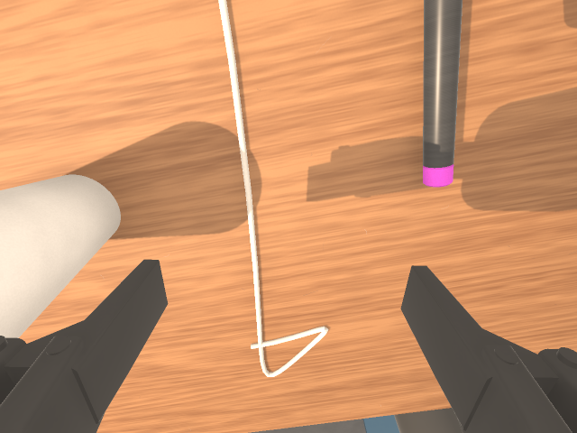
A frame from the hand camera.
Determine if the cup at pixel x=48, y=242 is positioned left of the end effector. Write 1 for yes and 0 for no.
1

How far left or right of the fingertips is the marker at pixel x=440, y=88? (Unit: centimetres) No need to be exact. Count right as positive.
8

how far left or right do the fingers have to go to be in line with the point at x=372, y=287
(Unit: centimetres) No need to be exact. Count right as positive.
6

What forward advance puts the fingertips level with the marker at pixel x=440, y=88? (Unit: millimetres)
66

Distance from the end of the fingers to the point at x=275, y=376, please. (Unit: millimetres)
181

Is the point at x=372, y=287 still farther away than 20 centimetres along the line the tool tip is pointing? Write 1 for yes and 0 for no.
0

